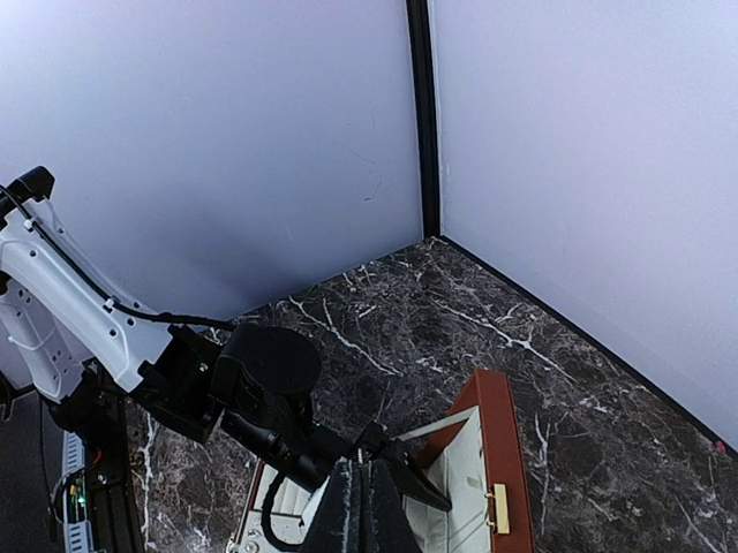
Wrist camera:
As for point (604, 254) and point (441, 139), the farther away is point (441, 139).
Between point (567, 521) and point (524, 302), the one lying at greater depth is point (524, 302).
Point (490, 25) and point (567, 521) sit about 70.8 cm from each other.
Point (517, 286) and point (163, 142) sit about 68.3 cm from each other.
The distance between the camera and point (163, 142) comes out to 56.4 cm.
